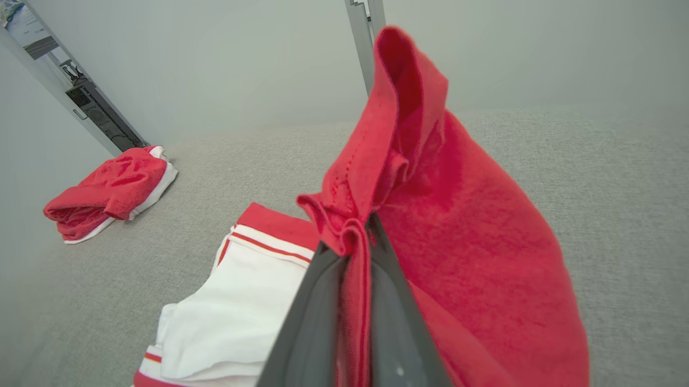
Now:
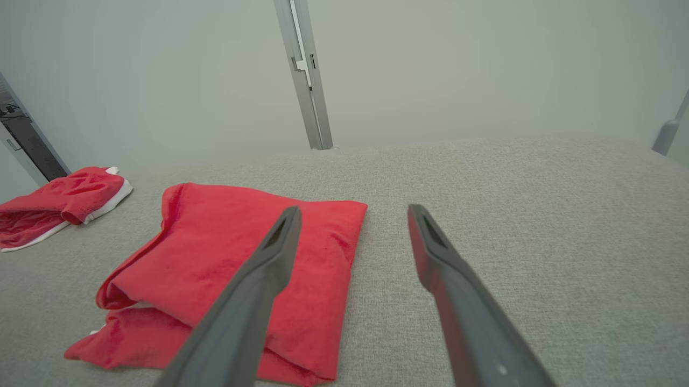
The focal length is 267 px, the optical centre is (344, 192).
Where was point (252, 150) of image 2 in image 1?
[305, 108]
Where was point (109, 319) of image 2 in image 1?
[136, 383]
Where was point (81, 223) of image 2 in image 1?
[126, 219]
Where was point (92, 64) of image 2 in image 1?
[134, 21]
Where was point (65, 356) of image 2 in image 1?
out of view
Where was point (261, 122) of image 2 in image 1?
[313, 74]
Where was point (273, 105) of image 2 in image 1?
[325, 52]
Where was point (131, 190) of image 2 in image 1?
[176, 175]
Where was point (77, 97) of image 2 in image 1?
[128, 58]
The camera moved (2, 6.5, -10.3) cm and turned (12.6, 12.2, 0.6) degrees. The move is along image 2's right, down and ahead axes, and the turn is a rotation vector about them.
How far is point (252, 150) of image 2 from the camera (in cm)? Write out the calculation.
Match in image 1: (305, 108)
Lens distortion: small
Without the rotation = (305, 108) rotated by (-12.6, -12.2, -0.6) degrees = (246, 167)
Shift in y = 167 - 150 = 17 px
Pixels from centre = 167 - 192 = -25 px
Depth = (focal length · move down - pixels from centre · move ahead) / shift = (267 · 6.5 - (-25) · (-10.3)) / 17 = (1735.5 - 257.5) / 17 = 1478 / 17 = 86.9 cm
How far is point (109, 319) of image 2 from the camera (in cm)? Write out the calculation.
Match in image 1: (136, 383)
Lens distortion: too large to triangulate
Depth ≈ 21.8 cm
